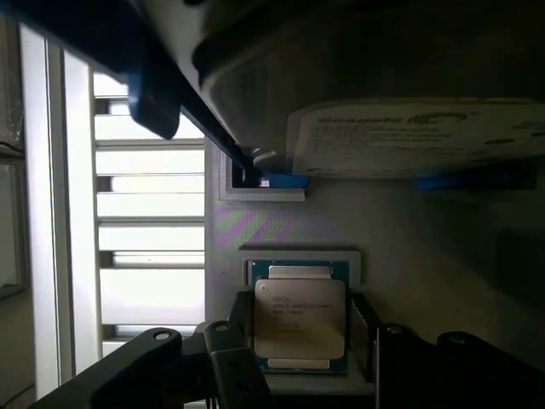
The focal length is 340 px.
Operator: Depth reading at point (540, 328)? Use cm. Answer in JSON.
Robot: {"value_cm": 16.1}
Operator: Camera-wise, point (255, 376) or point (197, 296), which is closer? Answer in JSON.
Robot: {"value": "point (255, 376)"}
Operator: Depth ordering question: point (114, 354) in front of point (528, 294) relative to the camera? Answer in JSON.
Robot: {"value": true}
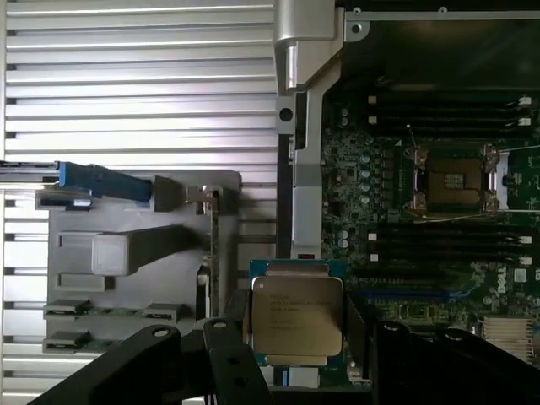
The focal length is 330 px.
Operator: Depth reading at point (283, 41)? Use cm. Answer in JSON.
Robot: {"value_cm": 20.3}
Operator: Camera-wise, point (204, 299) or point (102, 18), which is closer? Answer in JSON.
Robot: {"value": "point (204, 299)"}
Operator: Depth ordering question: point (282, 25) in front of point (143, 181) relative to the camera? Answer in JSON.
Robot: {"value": true}
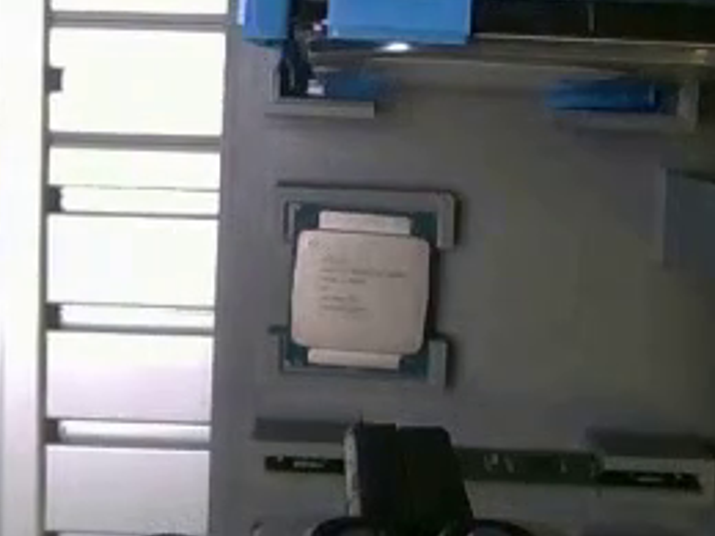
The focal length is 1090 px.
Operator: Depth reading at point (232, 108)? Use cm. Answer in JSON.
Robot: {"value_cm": 34.6}
